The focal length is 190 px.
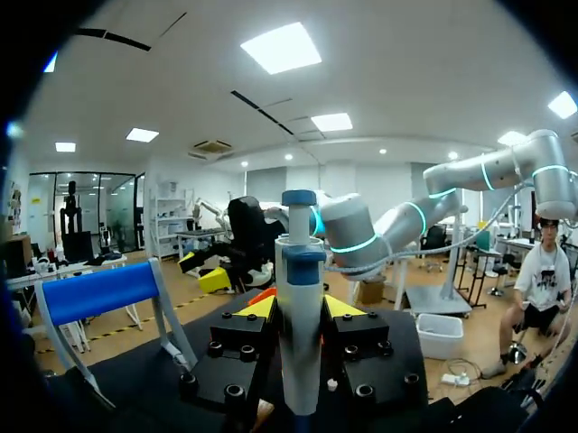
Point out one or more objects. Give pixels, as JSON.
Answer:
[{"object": "pipette", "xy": [300, 308]}]

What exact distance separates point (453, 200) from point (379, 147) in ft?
12.850

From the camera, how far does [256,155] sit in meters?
4.504

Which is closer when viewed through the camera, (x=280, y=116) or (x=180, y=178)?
(x=280, y=116)

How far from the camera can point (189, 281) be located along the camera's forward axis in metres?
2.651

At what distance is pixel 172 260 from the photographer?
3.723 meters

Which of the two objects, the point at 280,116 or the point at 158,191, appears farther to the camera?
the point at 158,191

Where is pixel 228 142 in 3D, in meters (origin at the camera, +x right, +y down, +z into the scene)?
(-1.505, -1.793, 3.676)

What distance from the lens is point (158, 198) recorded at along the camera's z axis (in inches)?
139.54

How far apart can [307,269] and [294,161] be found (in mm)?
5388

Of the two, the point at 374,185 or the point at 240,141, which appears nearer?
the point at 240,141

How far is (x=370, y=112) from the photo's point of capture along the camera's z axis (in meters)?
2.406

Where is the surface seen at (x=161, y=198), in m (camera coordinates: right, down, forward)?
(-3.226, -0.659, 3.665)

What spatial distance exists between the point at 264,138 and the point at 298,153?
112.3cm

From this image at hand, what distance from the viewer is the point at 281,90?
1952 mm

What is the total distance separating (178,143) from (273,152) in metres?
2.200

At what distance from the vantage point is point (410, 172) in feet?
14.756

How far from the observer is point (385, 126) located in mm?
2832
